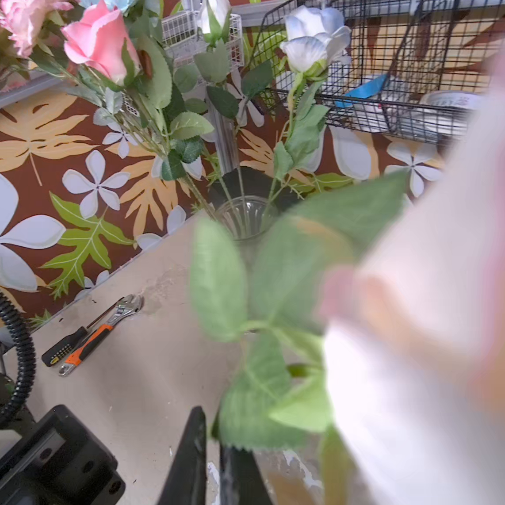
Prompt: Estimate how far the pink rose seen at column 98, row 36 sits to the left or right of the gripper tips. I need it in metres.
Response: left by 0.089 m

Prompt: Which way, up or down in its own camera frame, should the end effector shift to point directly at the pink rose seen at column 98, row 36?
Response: up

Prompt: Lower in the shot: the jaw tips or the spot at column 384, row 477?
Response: the spot at column 384, row 477

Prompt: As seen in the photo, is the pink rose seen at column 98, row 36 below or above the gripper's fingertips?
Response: above

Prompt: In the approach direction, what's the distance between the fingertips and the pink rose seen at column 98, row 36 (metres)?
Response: 0.212 m

